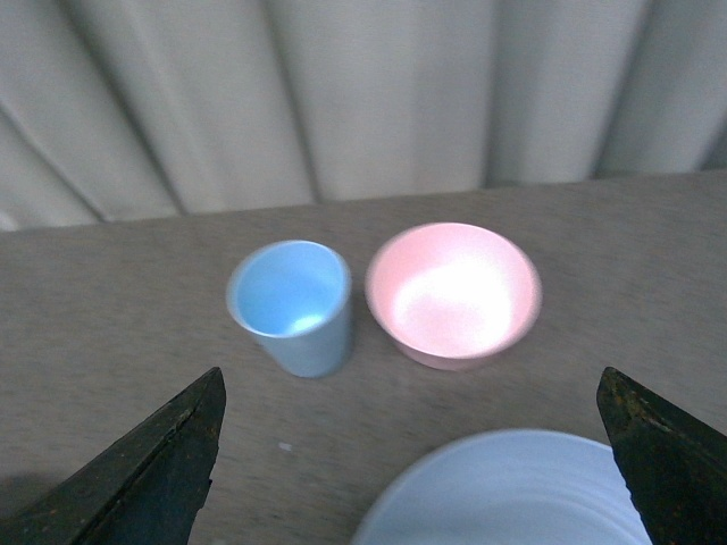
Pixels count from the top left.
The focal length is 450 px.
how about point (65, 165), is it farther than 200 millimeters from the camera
yep
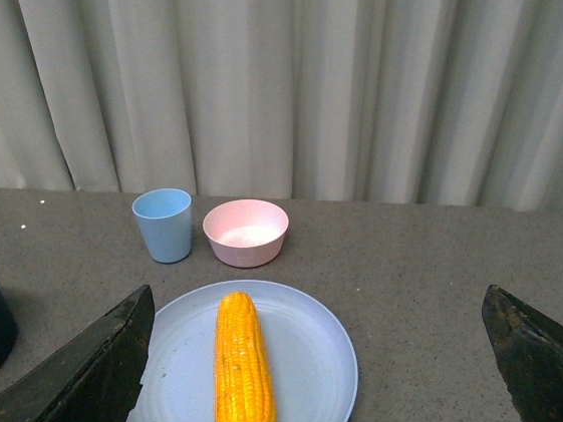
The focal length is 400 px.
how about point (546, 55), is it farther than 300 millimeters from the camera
yep
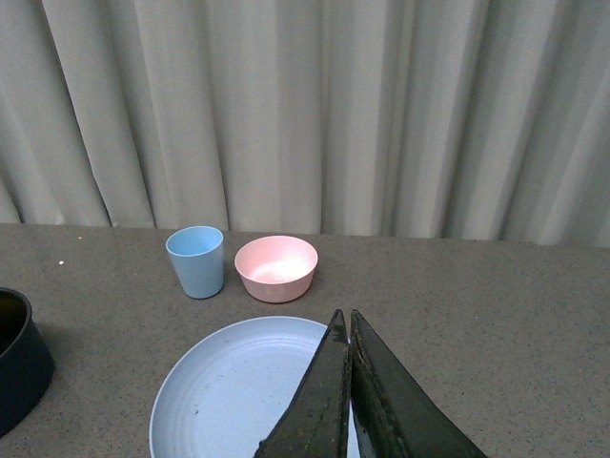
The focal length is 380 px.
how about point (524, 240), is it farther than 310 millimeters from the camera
yep
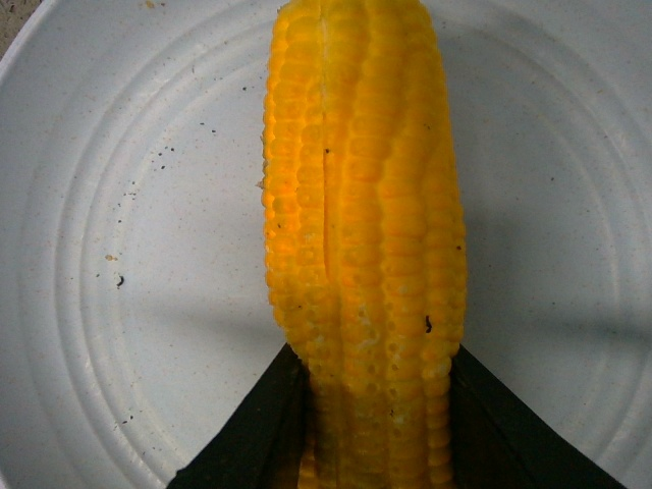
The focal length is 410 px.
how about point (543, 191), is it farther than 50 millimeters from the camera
yep
